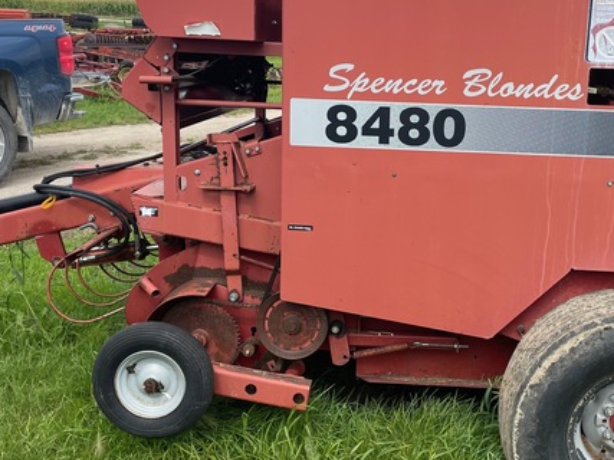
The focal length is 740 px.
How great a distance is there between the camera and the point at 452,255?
2.90m

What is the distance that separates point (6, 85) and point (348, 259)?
660 centimetres

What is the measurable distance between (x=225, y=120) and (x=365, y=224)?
10533 millimetres

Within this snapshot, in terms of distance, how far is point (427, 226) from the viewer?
290 centimetres

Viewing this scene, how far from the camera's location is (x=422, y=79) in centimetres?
277

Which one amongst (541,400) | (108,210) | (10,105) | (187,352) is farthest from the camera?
(10,105)

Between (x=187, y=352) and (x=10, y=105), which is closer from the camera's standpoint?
(x=187, y=352)

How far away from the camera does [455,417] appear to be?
3293 millimetres

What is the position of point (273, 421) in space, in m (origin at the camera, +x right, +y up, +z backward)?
(-0.14, -0.85, -3.40)

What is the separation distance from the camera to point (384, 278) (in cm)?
300

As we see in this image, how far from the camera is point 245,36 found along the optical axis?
9.88 feet

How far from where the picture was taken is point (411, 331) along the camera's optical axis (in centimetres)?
329

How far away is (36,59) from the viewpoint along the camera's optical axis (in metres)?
8.44

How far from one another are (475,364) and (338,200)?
101 cm

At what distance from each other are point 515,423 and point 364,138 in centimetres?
121

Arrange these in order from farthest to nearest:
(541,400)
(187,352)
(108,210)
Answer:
(108,210), (187,352), (541,400)

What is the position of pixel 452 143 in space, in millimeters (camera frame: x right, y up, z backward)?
(558, 334, -2788)

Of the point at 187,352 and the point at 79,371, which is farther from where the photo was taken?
the point at 79,371

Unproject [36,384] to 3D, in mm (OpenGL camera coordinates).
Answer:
(-1336, -766, -3972)

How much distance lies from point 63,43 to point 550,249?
289 inches

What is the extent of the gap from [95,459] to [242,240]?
111cm

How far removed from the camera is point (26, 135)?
8557 millimetres

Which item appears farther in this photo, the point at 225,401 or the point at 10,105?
the point at 10,105
